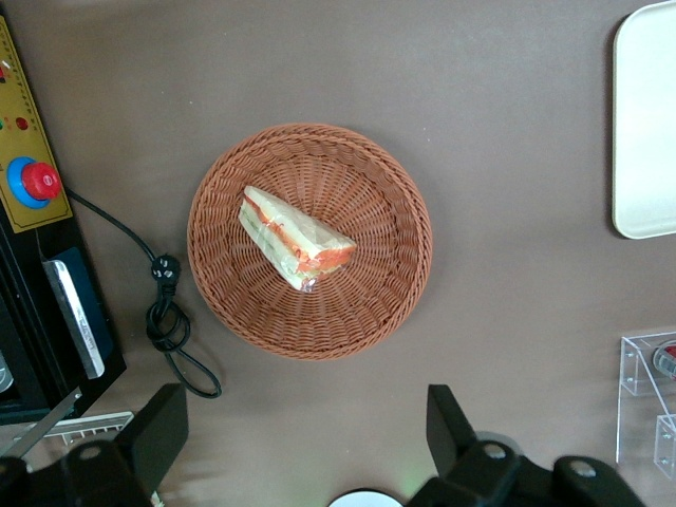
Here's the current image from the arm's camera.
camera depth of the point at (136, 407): 63 cm
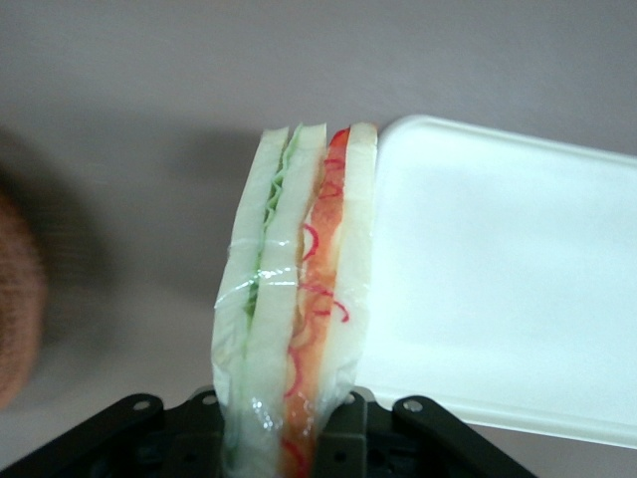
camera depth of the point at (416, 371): 36 cm
